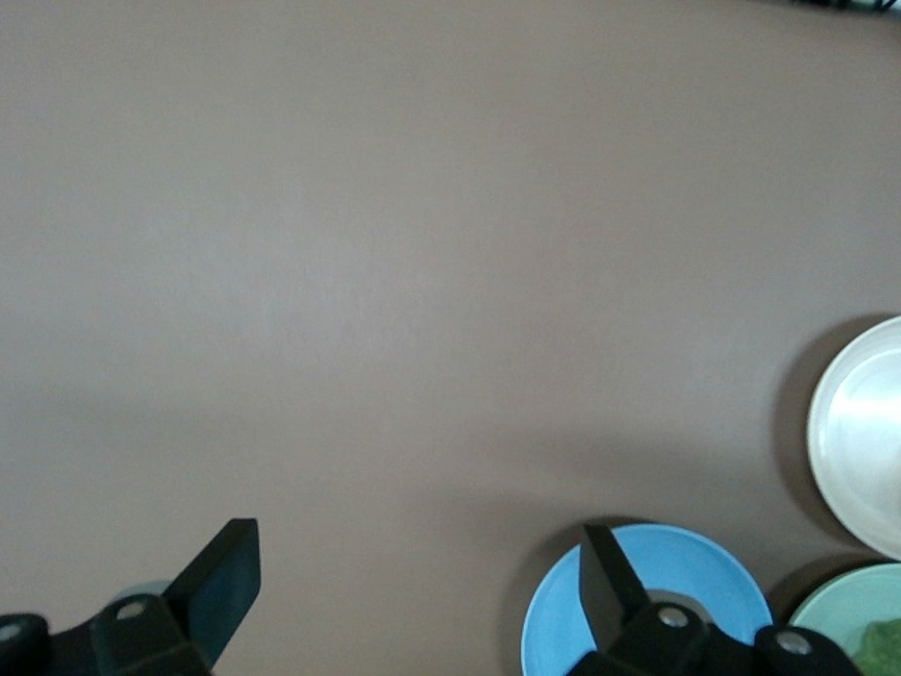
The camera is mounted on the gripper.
- sideways + vertical offset from gripper axis to the blue plate at pixel (673,559)
1: left 19 centimeters, down 14 centimeters 2: right 19 centimeters, down 14 centimeters 3: right 19 centimeters, up 14 centimeters 4: left 19 centimeters, up 14 centimeters
- 2: right 19 centimeters, down 14 centimeters
- What advance is still needed to bring the fingertips level with the blue plate at pixel (673,559)?
1: 19 centimeters 2: 13 centimeters 3: 27 centimeters
- 3: 27 centimeters
